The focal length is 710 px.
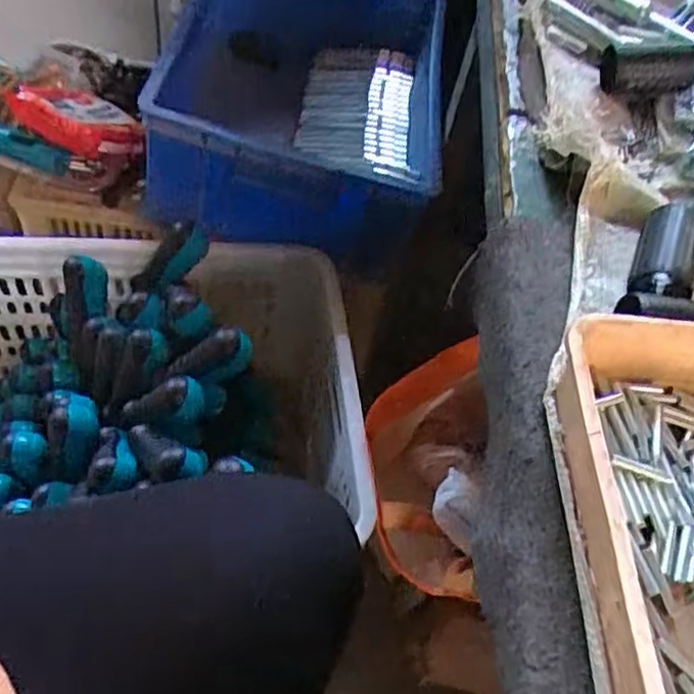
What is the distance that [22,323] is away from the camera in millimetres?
847

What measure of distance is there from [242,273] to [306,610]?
15.95 inches

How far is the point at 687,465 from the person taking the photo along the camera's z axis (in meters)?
0.332

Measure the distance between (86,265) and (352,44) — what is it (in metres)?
0.451

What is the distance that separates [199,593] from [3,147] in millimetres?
590

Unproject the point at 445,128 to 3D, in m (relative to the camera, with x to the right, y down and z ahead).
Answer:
(0.106, -0.234, 0.776)

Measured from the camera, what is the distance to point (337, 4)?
897mm

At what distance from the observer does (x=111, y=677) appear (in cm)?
51.4

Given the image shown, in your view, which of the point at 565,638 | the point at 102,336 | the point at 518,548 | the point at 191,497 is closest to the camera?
the point at 565,638

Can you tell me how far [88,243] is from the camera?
76.2cm

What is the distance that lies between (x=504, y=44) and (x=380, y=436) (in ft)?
1.159

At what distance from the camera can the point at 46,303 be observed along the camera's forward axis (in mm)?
825

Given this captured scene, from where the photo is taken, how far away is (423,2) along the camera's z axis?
0.931 meters

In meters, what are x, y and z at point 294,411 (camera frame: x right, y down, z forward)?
(-0.069, 0.086, 0.945)

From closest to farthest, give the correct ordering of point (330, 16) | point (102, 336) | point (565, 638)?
point (565, 638)
point (102, 336)
point (330, 16)

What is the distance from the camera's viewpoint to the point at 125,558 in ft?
1.638

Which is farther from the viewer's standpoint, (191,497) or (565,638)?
(191,497)

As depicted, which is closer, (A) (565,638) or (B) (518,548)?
(A) (565,638)

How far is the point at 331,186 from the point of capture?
74.9cm

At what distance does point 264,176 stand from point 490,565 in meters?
0.509

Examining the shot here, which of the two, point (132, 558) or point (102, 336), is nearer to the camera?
point (132, 558)

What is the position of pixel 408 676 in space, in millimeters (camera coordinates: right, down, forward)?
(66, 355, 751)

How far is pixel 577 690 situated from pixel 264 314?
645 millimetres
